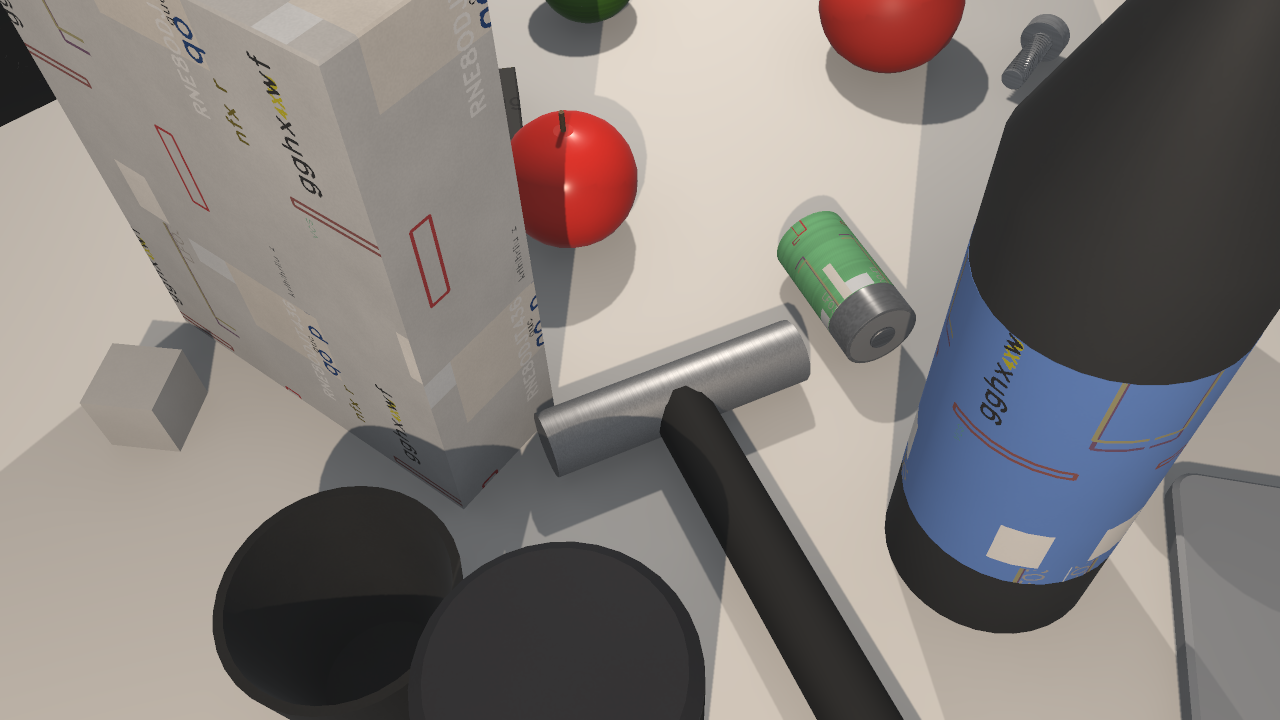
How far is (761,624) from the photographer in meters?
0.385

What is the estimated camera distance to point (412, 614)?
1.250ft

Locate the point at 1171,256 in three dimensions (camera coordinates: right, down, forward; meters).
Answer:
(0.114, -0.022, 0.230)

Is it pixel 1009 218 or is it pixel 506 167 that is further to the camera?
pixel 506 167

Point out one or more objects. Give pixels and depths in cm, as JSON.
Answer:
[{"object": "block", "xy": [145, 397], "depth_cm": 41.8}, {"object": "battery", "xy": [845, 287], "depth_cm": 43.9}]

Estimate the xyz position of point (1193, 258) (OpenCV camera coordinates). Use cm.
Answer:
(11.8, -2.2, 22.9)

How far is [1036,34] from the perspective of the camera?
1.842ft

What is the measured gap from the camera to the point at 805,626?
1.172ft

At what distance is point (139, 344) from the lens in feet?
1.551

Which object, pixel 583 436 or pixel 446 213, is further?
pixel 583 436

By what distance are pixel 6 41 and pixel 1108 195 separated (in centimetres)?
180.8

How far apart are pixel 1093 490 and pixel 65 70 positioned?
1.146 ft

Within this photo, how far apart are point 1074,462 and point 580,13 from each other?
1.281 feet

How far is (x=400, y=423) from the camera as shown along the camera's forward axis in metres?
0.392

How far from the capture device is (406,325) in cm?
32.7

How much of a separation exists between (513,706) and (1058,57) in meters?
0.475

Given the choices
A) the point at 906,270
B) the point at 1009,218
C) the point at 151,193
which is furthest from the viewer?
the point at 906,270

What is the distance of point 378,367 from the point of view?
0.366m
